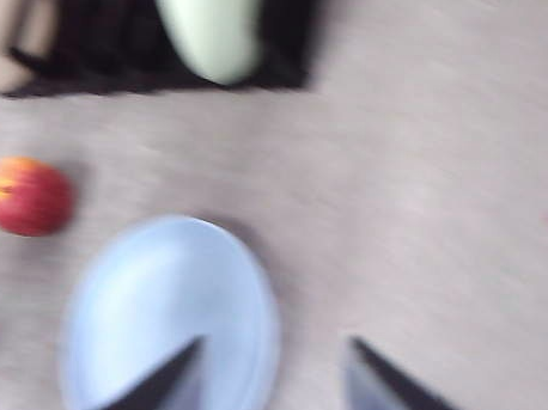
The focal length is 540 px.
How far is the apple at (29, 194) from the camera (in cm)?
49.7
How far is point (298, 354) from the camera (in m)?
0.397
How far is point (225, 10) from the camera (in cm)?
35.5
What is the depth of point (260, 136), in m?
0.464
